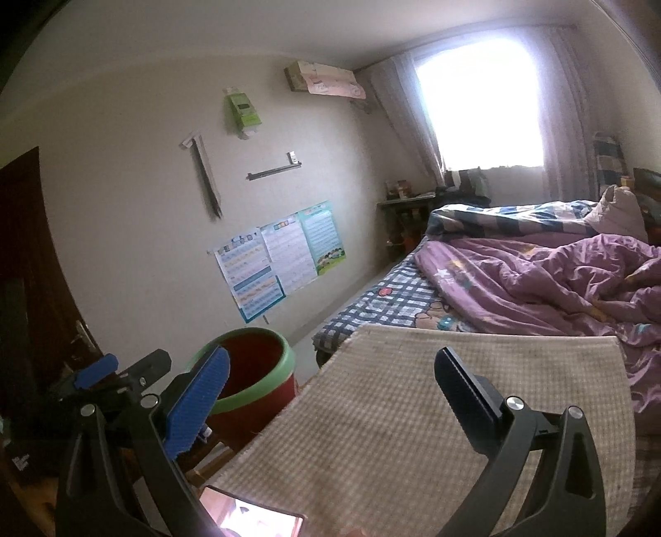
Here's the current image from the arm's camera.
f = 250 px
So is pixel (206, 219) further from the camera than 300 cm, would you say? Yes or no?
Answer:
No
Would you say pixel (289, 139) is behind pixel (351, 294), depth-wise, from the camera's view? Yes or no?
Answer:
No
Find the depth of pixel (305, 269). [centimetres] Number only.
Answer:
208
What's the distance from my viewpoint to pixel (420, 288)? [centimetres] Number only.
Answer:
128
